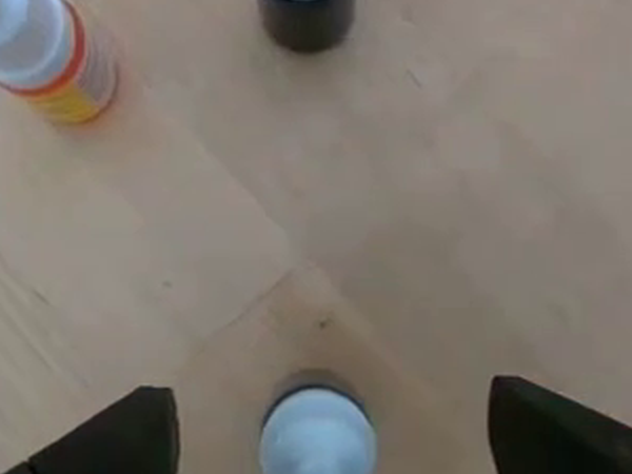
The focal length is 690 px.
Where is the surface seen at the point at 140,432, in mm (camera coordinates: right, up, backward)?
(-21, -24, -79)

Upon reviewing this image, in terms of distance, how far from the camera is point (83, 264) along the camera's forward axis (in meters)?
0.132

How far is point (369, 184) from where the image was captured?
0.435 feet

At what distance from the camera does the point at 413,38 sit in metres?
0.136

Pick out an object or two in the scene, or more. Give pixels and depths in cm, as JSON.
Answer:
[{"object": "orange-labelled bottle", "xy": [26, 41], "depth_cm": 10.2}]

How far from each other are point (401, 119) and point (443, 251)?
27 mm

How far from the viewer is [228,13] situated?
13.8cm

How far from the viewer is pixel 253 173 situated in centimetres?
13.4

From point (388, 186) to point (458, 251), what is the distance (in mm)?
18

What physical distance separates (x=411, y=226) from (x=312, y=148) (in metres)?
0.024

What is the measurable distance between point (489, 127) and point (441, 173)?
13 millimetres

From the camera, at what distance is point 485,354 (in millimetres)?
128

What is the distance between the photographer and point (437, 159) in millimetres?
133

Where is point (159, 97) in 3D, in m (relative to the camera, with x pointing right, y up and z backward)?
(-0.031, 0.028, -0.136)

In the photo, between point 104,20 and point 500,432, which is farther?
point 104,20

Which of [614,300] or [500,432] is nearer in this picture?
[500,432]

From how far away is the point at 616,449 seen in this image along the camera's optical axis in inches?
3.12
